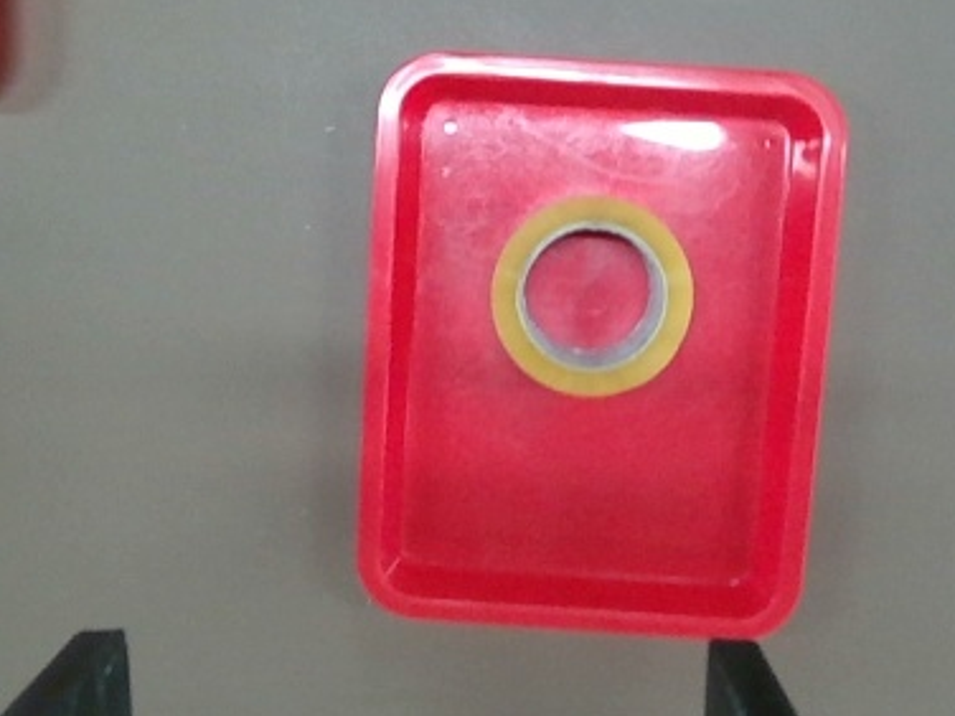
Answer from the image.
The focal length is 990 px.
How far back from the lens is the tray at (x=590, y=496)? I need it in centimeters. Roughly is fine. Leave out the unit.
60
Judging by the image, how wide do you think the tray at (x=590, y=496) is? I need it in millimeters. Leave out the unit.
263
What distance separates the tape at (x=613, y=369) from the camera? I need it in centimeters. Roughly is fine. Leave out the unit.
54
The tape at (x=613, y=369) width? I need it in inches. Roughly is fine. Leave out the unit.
4
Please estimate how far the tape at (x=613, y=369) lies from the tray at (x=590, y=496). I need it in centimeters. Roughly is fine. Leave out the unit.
11
